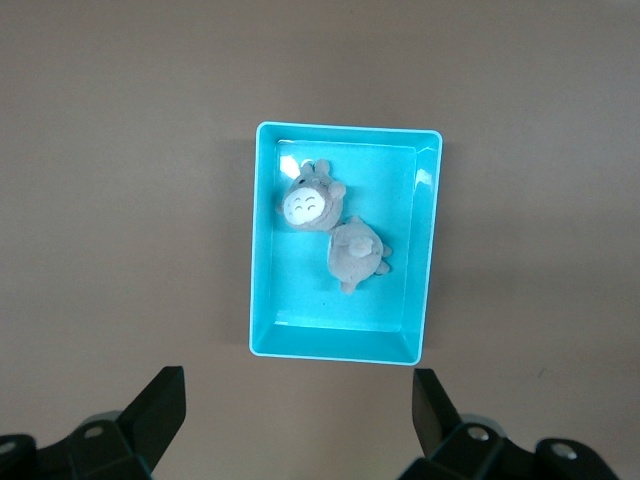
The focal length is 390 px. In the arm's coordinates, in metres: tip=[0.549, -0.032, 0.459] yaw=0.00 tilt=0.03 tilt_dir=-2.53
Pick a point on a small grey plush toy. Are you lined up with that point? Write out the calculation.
Small grey plush toy: at (356, 250)
Spot straight below the gripper: (323, 252)
Error right in the picture ≈ 0.047 m
Error up in the picture ≈ 0.015 m
Picture right, in the arm's axes = (cos(yaw), sin(yaw)) = (cos(0.00), sin(0.00)) = (1.000, 0.000)
Picture up, in the arm's axes = (-sin(yaw), cos(yaw)) = (0.000, 1.000)
Move = error right × picture right + error up × picture up = 0.047 × (1.000, 0.000) + 0.015 × (0.000, 1.000) = (0.047, 0.015) m
Target = tip + move = (0.549, -0.032) + (0.047, 0.015) = (0.596, -0.017) m
Length of the move = √(0.047² + 0.015²) = 0.049 m
Lined up (within 0.02 m)? 0.049 ≥ 0.02, so no
